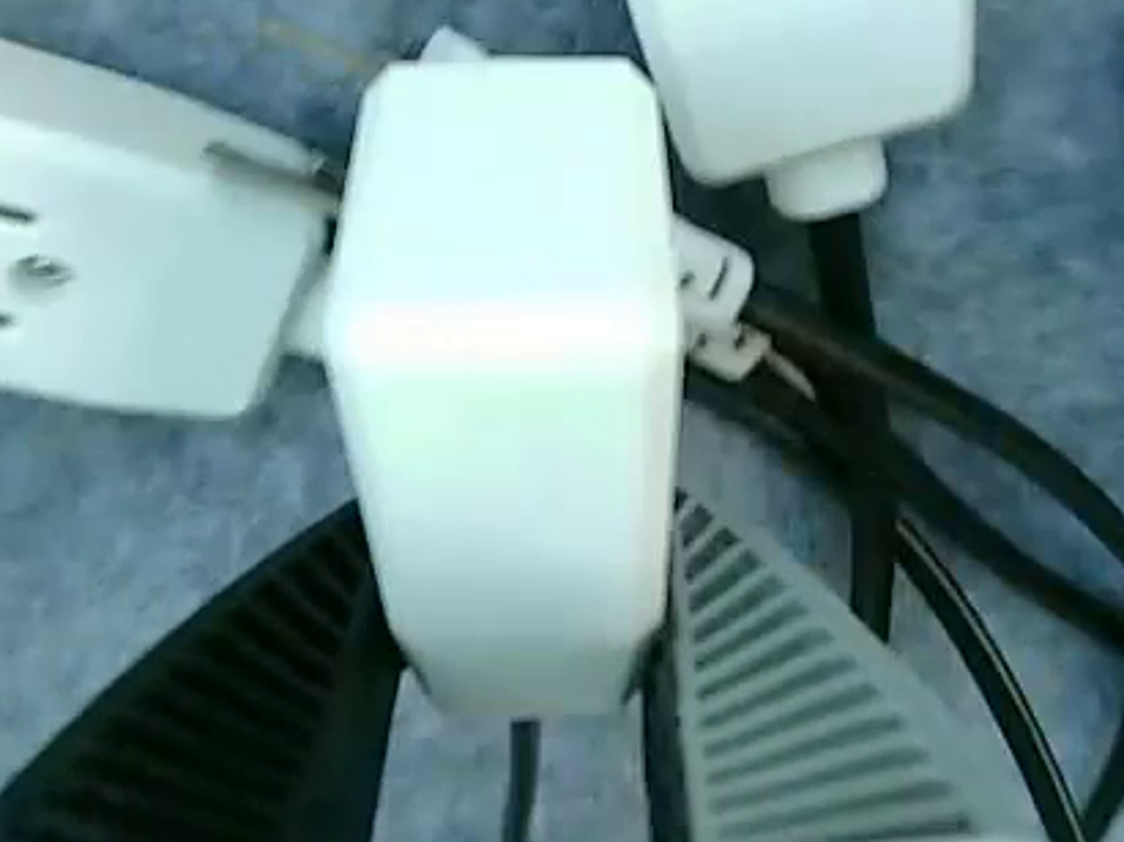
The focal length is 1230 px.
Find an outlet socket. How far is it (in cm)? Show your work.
Location: (4, 222)
Opposite edges: (3, 389), (68, 62)
Span in the image = √((68 - 3)² + (389 - 62)²) = 333 px
Actual span ≈ 3.2 cm
Depth = focal length × actual span / span in the image = 1230 × 3.2 / 333 = 11.8 cm
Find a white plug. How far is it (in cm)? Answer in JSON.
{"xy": [507, 375], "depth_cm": 8.3}
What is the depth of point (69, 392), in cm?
12.0
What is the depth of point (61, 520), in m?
0.15
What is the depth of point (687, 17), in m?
0.11
